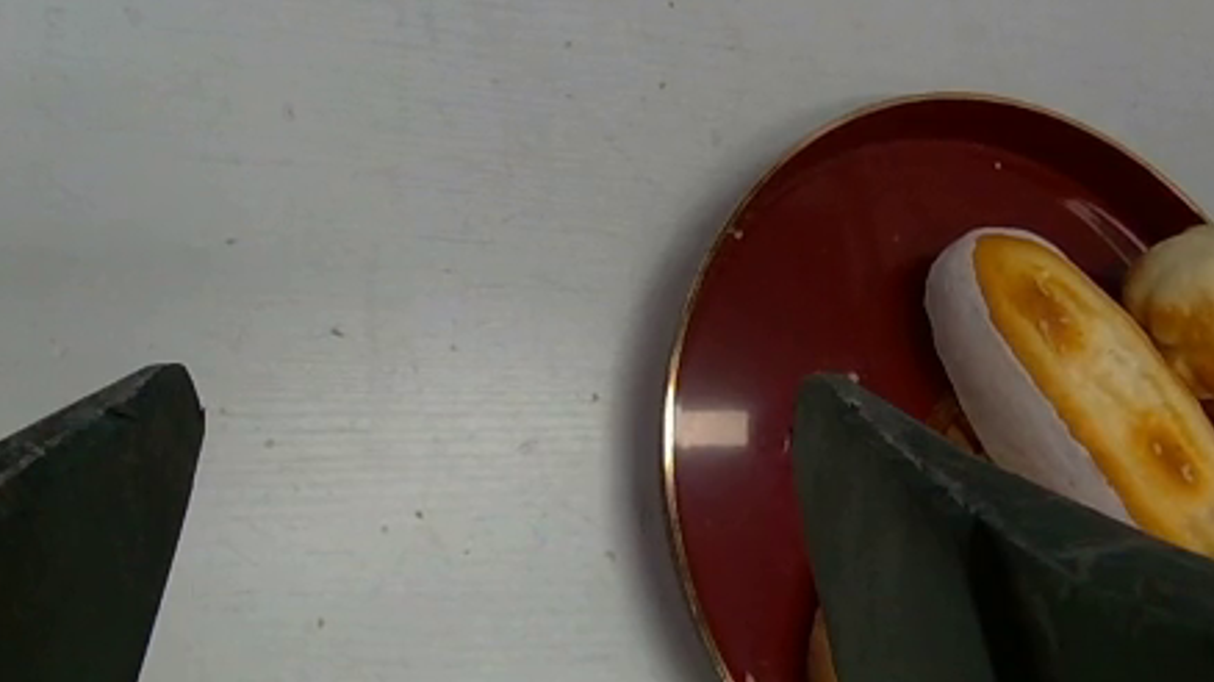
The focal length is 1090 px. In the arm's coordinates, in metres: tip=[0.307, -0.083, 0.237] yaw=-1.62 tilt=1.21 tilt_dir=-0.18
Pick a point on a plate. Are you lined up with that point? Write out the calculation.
Plate: pixel (810, 284)
Going straight down, the gripper lands at: (301, 525)
Offset right in the picture ~ 0.190 m
Offset up in the picture ~ 0.095 m
Picture right, in the arm's axes = (cos(yaw), sin(yaw)) = (cos(-1.62), sin(-1.62)) = (-0.049, -0.999)
Picture up, in the arm's axes = (-sin(yaw), cos(yaw)) = (0.999, -0.049)
Move = offset right * picture right + offset up * picture up = 0.190 * (-0.049, -0.999) + 0.095 * (0.999, -0.049) = (0.086, -0.194) m
New position = tip + move = (0.307, -0.083) + (0.086, -0.194) = (0.393, -0.277) m
Distance to move = sqrt(0.086**2 + (-0.194)**2) = 0.212 m
Lined up (within 0.02 m)? 0.212 >= 0.02, so no
